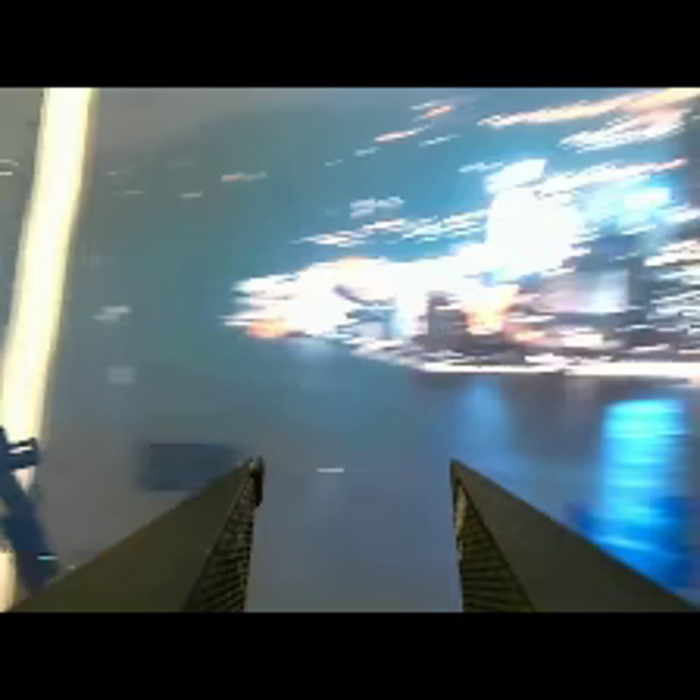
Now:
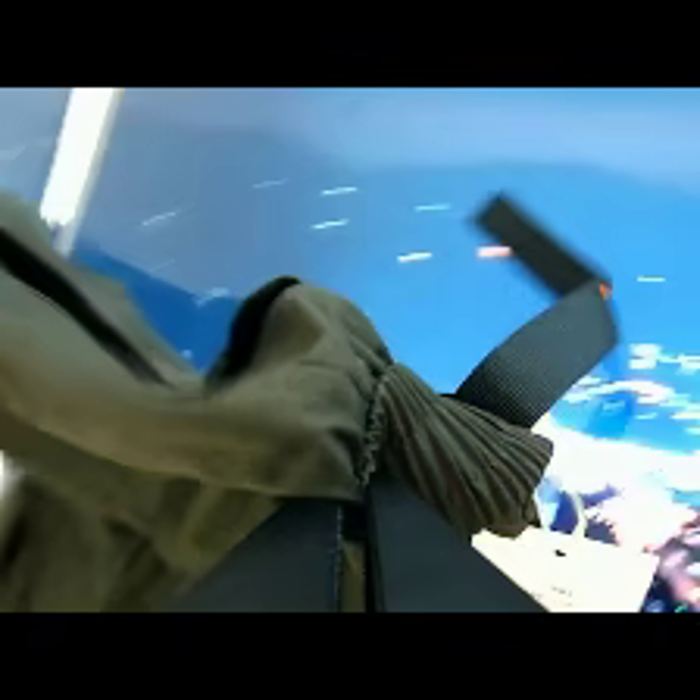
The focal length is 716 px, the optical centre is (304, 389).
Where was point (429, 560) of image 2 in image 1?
on the gripper
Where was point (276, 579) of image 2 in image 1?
on the gripper
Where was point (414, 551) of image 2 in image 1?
on the gripper
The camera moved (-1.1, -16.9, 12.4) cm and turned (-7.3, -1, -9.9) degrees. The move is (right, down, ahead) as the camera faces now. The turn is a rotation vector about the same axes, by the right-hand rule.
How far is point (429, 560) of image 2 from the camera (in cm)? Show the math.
Match in image 1: it moves with the camera, so can't triangulate
Depth ≈ 11.8 cm
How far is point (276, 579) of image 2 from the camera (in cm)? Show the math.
Match in image 1: it moves with the camera, so can't triangulate
Depth ≈ 11.1 cm
